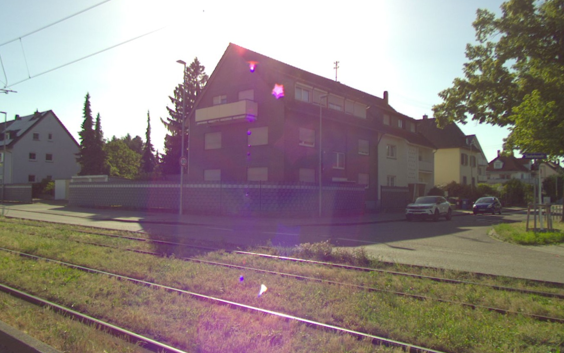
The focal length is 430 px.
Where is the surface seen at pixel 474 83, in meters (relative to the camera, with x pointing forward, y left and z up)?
(23.45, -9.97, 4.72)

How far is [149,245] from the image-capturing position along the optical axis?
11.2 meters

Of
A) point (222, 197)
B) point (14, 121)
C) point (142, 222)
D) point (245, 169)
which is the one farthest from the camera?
point (14, 121)

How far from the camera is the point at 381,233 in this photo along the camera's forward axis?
1830cm

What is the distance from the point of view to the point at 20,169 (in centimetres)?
5304

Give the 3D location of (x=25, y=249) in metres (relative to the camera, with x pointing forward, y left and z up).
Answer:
(9.76, 6.07, -1.69)

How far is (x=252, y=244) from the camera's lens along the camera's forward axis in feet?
40.9

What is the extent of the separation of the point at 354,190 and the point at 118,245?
67.9 feet

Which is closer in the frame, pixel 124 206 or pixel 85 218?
pixel 85 218

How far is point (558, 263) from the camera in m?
11.1

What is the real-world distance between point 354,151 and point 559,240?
20.8 meters

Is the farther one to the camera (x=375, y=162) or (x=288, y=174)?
(x=375, y=162)

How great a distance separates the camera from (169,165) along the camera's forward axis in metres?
53.4

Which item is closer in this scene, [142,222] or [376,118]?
[142,222]

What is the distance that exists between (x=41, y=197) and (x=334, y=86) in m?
35.9

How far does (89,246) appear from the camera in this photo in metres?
10.9

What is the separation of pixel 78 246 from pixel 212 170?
2168 cm

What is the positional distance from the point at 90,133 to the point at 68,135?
734 centimetres

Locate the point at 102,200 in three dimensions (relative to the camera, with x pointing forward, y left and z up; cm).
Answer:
(3003, 1291, -166)

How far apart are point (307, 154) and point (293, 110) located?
11.9 ft

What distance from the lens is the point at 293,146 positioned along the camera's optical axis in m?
29.0

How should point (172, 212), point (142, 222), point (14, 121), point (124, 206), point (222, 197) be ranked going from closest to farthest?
point (142, 222) → point (222, 197) → point (172, 212) → point (124, 206) → point (14, 121)

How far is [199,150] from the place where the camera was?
33443 mm
